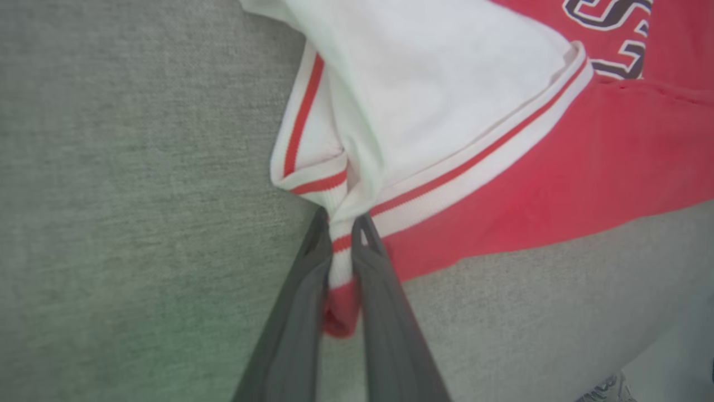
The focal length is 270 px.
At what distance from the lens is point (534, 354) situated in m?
0.148

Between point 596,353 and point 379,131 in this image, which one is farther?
point 596,353

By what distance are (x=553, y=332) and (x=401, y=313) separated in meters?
0.144

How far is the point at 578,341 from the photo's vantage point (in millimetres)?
163

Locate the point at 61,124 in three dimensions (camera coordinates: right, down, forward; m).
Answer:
(-0.088, -0.020, 0.078)

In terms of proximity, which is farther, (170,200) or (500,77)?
(500,77)

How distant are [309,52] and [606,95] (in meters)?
0.157

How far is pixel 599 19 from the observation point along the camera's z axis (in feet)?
0.477

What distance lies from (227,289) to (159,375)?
0.112 feet

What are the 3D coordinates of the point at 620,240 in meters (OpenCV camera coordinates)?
(0.170, 0.032, 0.169)

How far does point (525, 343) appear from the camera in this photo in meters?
0.144

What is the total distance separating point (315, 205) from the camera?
10.2 cm

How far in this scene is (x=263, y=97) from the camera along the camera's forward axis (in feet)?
0.317

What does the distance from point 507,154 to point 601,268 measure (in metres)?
0.119

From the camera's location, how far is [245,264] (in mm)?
94

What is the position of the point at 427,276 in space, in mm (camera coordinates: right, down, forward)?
(31, 37, 120)

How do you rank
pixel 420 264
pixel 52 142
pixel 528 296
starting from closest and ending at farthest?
pixel 52 142 → pixel 420 264 → pixel 528 296

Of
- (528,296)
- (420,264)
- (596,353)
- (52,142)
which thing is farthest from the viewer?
(596,353)

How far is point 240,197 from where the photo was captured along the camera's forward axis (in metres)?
0.093

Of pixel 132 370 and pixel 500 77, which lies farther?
pixel 500 77

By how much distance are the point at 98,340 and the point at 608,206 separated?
0.237 meters

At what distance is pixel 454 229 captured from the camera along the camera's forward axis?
0.374 feet
